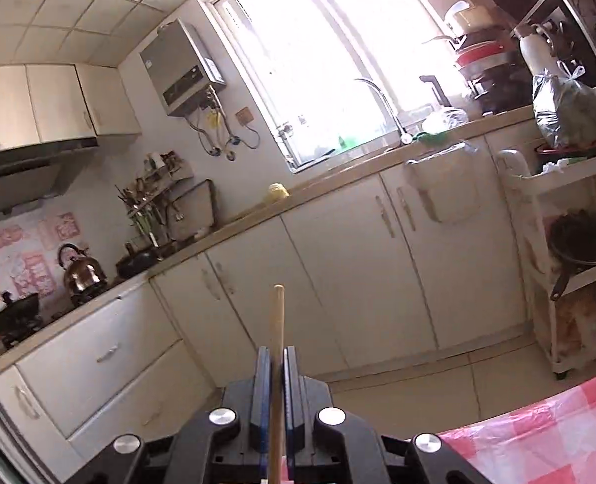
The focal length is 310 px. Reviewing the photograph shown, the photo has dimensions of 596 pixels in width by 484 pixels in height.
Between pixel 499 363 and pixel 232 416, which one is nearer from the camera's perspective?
pixel 232 416

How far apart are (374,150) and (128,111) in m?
1.605

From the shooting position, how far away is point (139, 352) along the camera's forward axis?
45.45 inches

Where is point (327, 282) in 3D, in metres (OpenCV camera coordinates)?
(0.108, 0.146, 1.102)

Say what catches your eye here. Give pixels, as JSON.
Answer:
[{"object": "single wooden chopstick", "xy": [275, 397]}]

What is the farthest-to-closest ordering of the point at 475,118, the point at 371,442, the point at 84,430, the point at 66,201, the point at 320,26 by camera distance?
1. the point at 66,201
2. the point at 320,26
3. the point at 475,118
4. the point at 84,430
5. the point at 371,442

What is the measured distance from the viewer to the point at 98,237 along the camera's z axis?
5.539ft

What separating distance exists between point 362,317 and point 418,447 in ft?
3.536

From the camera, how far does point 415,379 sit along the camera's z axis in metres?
1.019

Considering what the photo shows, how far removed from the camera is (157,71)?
4.820 feet

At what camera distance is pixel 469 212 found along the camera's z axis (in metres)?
0.792

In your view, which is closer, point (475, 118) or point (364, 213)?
point (364, 213)

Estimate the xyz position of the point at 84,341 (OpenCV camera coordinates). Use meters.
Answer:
(-0.830, 0.364, 0.936)

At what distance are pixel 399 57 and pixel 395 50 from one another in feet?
0.147

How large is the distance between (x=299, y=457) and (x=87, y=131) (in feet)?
6.368

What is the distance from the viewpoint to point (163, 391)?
1.167 meters

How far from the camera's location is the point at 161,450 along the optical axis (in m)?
0.064

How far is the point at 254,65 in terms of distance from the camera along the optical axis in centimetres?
156.1
